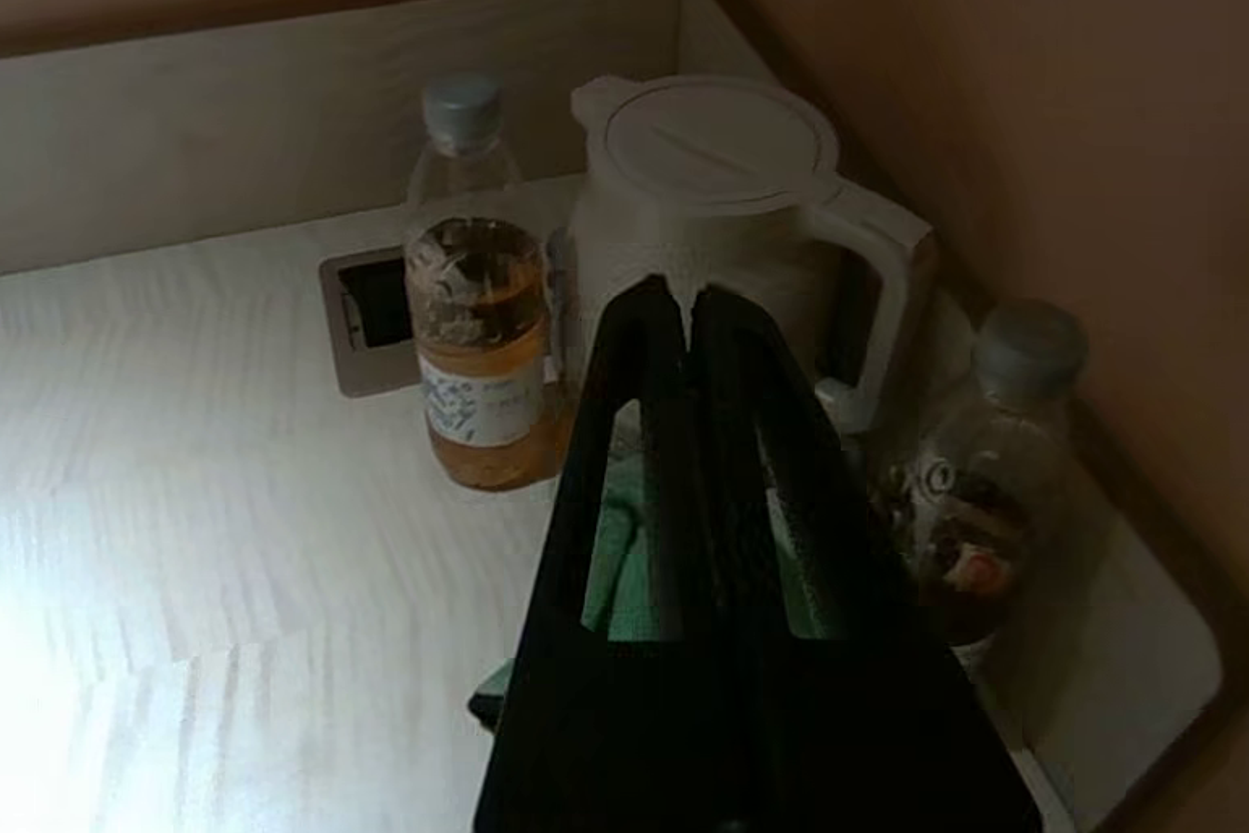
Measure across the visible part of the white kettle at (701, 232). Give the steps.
Real span ≈ 16.4 cm
Endpoints: (578, 203), (927, 287)
Span in the image = sqrt((927 - 578)^2 + (287 - 203)^2) = 359 px
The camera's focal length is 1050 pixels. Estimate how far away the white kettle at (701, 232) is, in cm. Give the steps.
Distance from the camera = focal length * real span / span in the image = 1050 * 16.4 / 359 = 48.0 cm
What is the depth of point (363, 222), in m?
0.721
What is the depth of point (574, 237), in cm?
51.3
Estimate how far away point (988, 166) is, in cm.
43.7
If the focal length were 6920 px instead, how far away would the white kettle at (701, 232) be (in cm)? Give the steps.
Distance from the camera = focal length * real span / span in the image = 6920 * 16.4 / 359 = 316.1 cm
